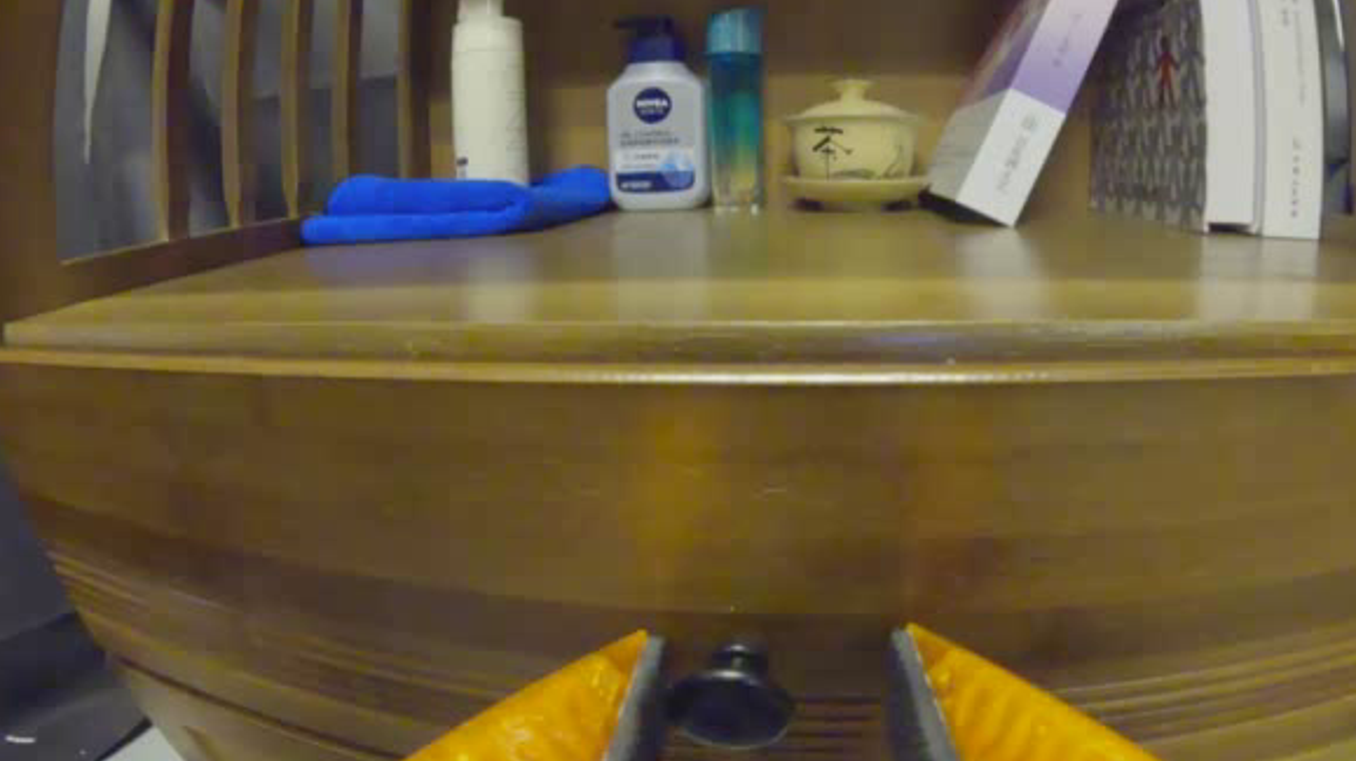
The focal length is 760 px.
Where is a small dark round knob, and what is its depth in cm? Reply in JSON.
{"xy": [731, 710], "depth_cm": 13.0}
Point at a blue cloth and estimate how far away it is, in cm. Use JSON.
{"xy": [387, 207], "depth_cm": 34.8}
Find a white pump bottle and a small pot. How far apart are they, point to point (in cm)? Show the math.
White pump bottle: at (492, 78), depth ≈ 40.2 cm
Small pot: at (846, 136), depth ≈ 39.1 cm
Gap across the image ≈ 21.5 cm
Depth gap = 40.2 − 39.1 = 1.1 cm
Straight-line distance = √(gap across the image² + depth gap²) = √(21.5² + 1.1²) = 21.5 cm
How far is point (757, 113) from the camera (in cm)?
44.2
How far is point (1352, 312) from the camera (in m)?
0.137
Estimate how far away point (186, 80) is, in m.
0.241
